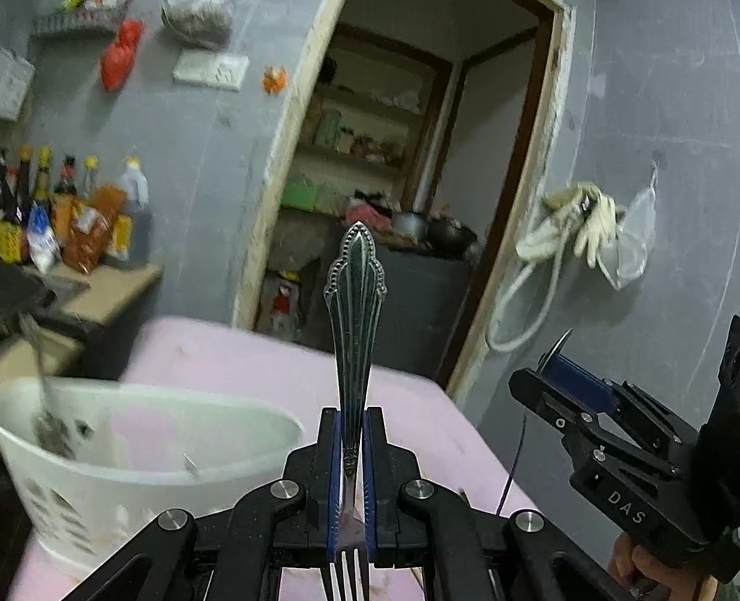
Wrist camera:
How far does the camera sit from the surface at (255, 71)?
70.4 cm.
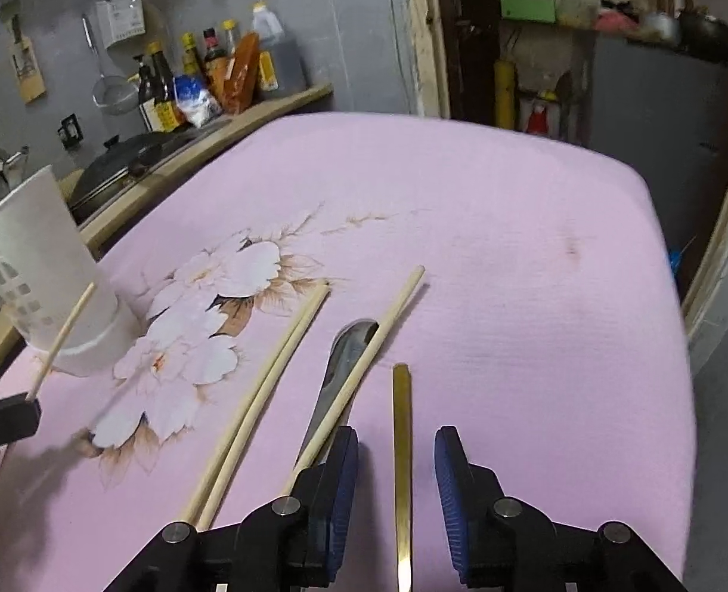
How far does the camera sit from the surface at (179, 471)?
13.5 cm.
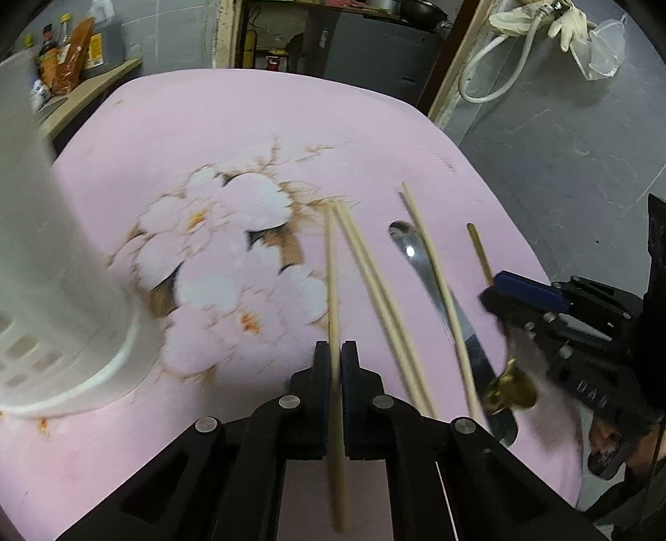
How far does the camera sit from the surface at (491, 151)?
71.2 cm.
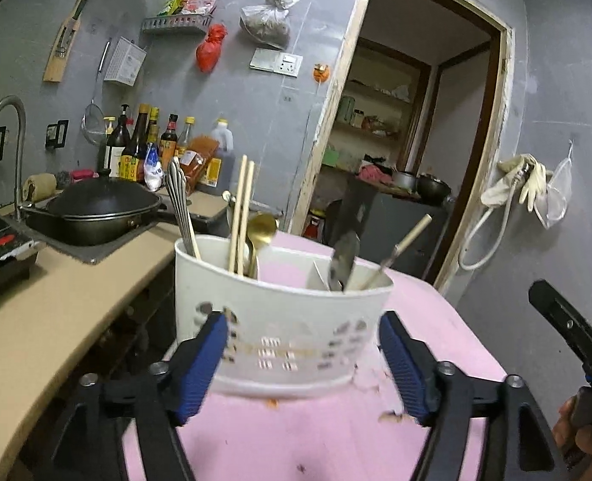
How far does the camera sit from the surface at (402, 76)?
185.2 cm.
